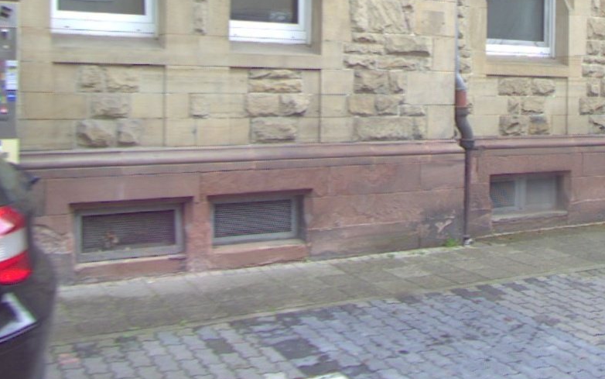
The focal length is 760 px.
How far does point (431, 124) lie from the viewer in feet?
22.2

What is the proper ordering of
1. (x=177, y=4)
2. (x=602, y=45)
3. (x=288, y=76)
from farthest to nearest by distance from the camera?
1. (x=602, y=45)
2. (x=288, y=76)
3. (x=177, y=4)

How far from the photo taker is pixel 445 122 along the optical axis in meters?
6.88

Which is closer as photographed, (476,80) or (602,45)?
(476,80)

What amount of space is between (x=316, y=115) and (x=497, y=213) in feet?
7.68

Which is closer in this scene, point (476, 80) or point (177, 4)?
point (177, 4)

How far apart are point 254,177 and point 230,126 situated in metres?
0.42

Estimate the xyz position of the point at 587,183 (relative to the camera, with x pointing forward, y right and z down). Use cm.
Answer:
(805, 305, -6)

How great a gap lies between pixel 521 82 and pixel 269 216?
9.99ft

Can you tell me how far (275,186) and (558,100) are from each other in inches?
137

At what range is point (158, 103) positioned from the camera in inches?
222

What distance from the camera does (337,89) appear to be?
631 cm

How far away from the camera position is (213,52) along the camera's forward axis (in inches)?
227

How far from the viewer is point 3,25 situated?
4775 mm

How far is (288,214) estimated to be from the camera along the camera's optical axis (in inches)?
248

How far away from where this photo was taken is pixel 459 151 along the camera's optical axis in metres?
6.88

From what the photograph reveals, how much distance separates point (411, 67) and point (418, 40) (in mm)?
237

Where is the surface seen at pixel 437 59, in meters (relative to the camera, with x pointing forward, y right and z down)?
(6.71, 1.21, -1.12)

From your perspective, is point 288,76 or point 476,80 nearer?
point 288,76

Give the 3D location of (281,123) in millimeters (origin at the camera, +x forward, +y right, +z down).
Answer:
(6059, -161, -505)

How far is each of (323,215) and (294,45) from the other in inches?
54.2

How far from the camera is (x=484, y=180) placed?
7.55 metres

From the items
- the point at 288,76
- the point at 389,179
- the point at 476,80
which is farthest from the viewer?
the point at 476,80
